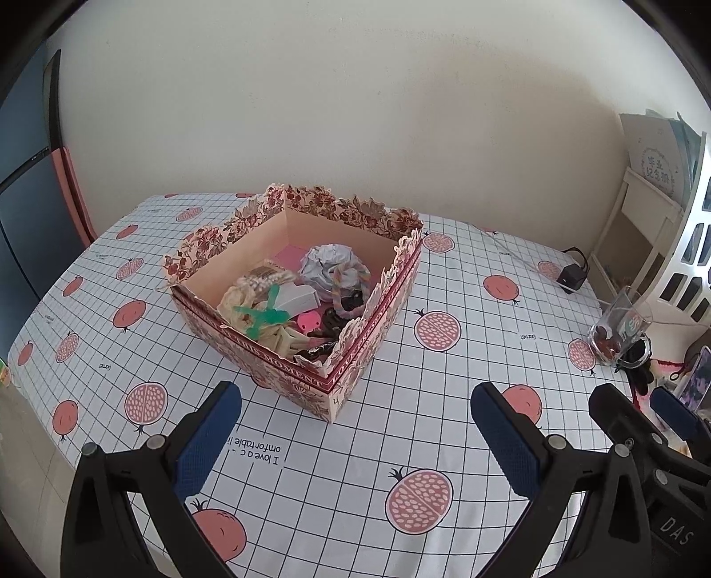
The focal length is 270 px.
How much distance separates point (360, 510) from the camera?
193 millimetres

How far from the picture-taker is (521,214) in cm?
54.2

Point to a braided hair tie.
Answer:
(349, 285)

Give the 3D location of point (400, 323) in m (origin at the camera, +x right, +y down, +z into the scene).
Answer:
(0.059, 0.023, 0.346)

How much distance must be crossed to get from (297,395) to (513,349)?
11.05 inches

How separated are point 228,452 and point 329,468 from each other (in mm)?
102

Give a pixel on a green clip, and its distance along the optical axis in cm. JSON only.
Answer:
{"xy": [262, 316], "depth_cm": 26.6}

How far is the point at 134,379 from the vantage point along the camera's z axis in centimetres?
25.8

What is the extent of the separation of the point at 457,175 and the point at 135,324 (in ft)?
2.192

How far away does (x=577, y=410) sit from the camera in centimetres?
25.0

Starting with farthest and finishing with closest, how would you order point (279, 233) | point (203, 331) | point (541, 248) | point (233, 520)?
point (541, 248) > point (279, 233) > point (203, 331) > point (233, 520)

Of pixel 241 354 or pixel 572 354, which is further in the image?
pixel 572 354

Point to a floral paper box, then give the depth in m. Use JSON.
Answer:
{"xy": [369, 338], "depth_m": 0.244}

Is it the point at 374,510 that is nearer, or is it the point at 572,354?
the point at 374,510

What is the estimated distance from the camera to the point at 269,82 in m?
0.447

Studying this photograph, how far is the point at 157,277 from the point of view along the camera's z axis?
0.392m

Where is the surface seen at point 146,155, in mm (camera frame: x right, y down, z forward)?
(-690, -499, 608)

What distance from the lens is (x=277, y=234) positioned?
0.409 metres

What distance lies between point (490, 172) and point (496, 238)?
0.152m

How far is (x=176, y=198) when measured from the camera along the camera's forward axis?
62.7 cm

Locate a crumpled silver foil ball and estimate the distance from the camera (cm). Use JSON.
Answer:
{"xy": [327, 265], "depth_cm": 33.8}
